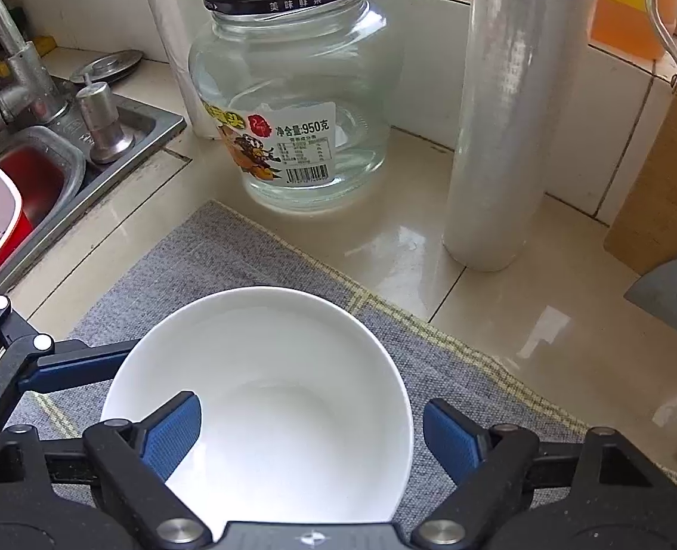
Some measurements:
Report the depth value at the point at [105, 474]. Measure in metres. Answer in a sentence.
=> The point at [105, 474] sits about 0.067 m away.
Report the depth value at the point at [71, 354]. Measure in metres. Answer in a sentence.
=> The point at [71, 354] sits about 0.141 m away.
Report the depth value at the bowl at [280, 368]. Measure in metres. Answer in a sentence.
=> The bowl at [280, 368] sits about 0.173 m away.
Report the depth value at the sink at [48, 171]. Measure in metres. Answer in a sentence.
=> The sink at [48, 171] sits about 0.339 m away.
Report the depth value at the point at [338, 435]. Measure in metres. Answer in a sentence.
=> The point at [338, 435] sits about 0.162 m away.
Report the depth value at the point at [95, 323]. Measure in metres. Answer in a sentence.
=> The point at [95, 323] sits about 0.226 m away.
